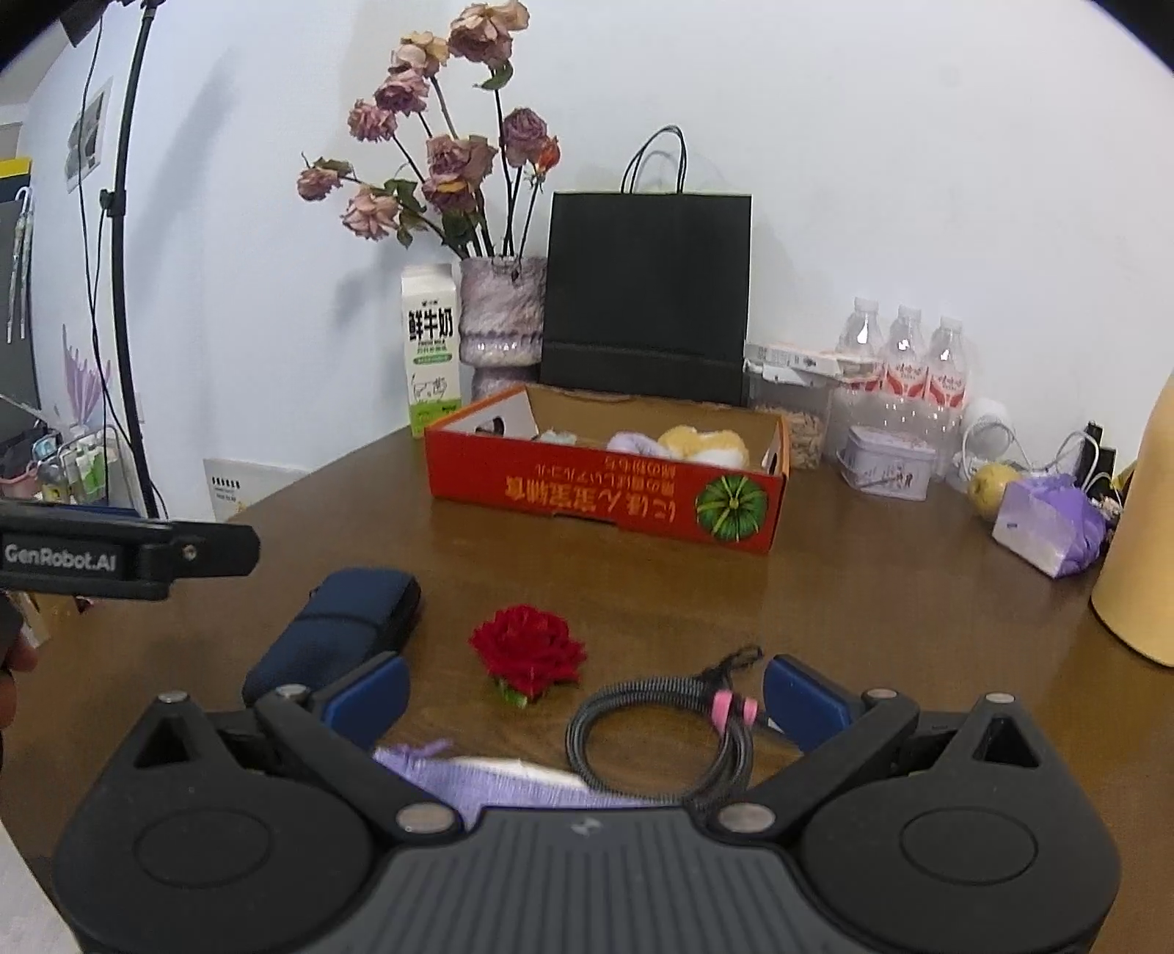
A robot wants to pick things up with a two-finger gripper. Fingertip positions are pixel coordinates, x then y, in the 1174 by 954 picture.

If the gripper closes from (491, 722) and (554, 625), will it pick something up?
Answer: Yes

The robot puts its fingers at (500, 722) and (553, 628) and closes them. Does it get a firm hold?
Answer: Yes

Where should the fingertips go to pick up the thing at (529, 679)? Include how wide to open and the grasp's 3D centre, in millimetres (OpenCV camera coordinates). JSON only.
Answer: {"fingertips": [[473, 711], [571, 631]], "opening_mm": 86, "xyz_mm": [-35, 77, 294]}

